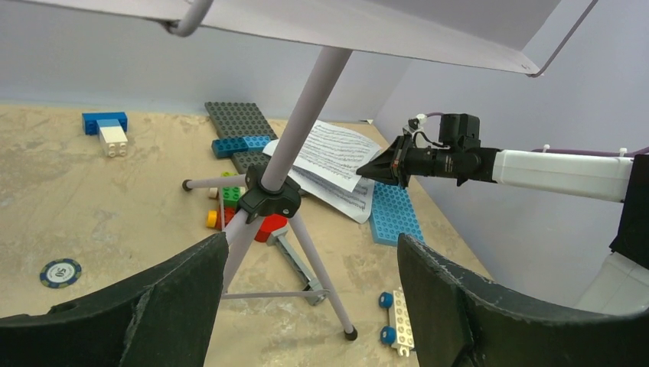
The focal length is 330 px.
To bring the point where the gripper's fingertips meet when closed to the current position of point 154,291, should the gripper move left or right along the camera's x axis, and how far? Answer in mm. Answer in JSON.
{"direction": "left", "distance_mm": 37}

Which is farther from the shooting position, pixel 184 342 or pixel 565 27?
pixel 565 27

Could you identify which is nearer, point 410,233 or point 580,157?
point 580,157

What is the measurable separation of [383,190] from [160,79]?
21.39 inches

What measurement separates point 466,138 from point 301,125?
0.442 meters

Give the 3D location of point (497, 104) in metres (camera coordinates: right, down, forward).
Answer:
(0.399, -0.194, 0.774)

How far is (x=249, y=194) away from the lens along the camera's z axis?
29.0cm

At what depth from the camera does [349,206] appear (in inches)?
27.71

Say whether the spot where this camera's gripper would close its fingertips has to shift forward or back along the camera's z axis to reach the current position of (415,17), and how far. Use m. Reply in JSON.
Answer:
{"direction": "forward", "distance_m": 0.021}

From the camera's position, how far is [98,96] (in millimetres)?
619

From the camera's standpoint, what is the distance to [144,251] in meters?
0.470

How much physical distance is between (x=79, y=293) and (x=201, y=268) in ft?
1.317

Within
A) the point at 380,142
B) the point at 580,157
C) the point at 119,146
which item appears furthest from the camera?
the point at 380,142

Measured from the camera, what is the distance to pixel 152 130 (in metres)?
0.633

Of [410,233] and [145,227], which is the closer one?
[145,227]

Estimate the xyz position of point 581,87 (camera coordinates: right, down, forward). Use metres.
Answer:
(0.499, -0.196, 0.643)

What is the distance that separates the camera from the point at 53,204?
45.8 centimetres

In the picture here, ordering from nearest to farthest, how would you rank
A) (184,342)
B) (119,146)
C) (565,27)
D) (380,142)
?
(184,342) < (119,146) < (565,27) < (380,142)

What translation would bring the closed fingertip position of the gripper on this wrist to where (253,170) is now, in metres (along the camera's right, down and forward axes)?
(-0.064, -0.039, 0.164)

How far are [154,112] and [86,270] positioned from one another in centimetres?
36.0

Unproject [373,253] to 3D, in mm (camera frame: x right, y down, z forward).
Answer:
(89, 137, 670)

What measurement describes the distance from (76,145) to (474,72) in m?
0.855

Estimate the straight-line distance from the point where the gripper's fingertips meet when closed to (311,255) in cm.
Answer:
22.8

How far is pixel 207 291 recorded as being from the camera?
122mm

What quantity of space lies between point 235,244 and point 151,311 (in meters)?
0.228

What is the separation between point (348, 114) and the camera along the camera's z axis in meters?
1.010

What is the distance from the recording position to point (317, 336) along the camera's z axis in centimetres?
50.0
